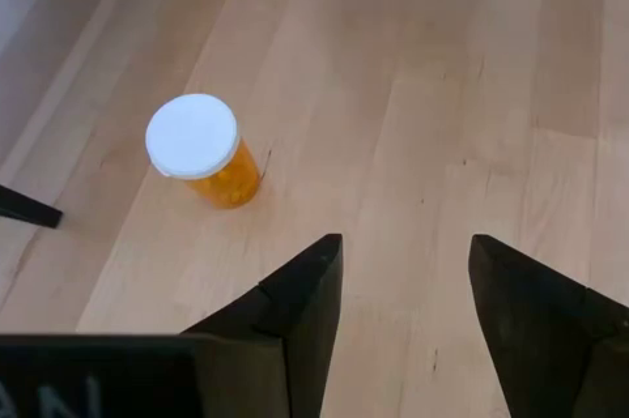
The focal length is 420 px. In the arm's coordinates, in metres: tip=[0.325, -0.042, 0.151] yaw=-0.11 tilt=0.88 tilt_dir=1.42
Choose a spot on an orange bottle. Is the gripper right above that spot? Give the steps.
Orange bottle: at (203, 152)
Where the gripper would land: (372, 357)
Error right in the picture ≈ -0.087 m
Error up in the picture ≈ 0.081 m
Picture right, in the arm's axes = (cos(yaw), sin(yaw)) = (cos(-0.11), sin(-0.11)) = (0.994, -0.110)
Picture up, in the arm's axes = (-sin(yaw), cos(yaw)) = (0.110, 0.994)
Move = error right × picture right + error up × picture up = -0.087 × (0.994, -0.110) + 0.081 × (0.110, 0.994) = (-0.078, 0.090) m
Goal = tip + move = (0.325, -0.042) + (-0.078, 0.090) = (0.247, 0.048) m
Distance to move = √((-0.078)² + 0.090²) = 0.119 m
Lined up (within 0.02 m)? 0.119 ≥ 0.02, so no
